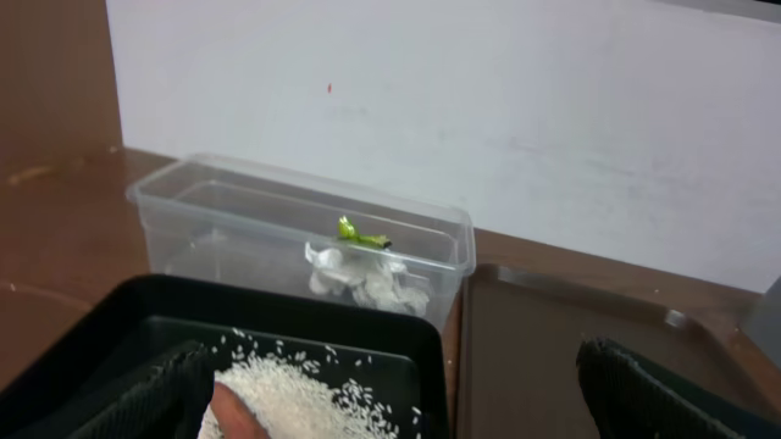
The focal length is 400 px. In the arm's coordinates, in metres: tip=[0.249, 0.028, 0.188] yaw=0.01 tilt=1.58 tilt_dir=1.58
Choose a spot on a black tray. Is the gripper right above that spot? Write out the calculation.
Black tray: at (164, 310)
Where the gripper would land: below the picture
Offset right in the picture: about -0.167 m
Offset up in the picture: about 0.209 m
Picture right, in the arm's axes = (cos(yaw), sin(yaw)) = (cos(0.01), sin(0.01)) = (1.000, 0.010)
Picture up, in the arm's axes = (-sin(yaw), cos(yaw)) = (-0.010, 1.000)
Move = offset right * picture right + offset up * picture up = -0.167 * (1.000, 0.010) + 0.209 * (-0.010, 1.000) = (-0.169, 0.207) m
New position = tip + move = (0.249, 0.028) + (-0.169, 0.207) = (0.080, 0.235) m
Distance to move = sqrt((-0.169)^2 + 0.207^2) = 0.267 m
Lined up (within 0.02 m)? 0.267 >= 0.02, so no
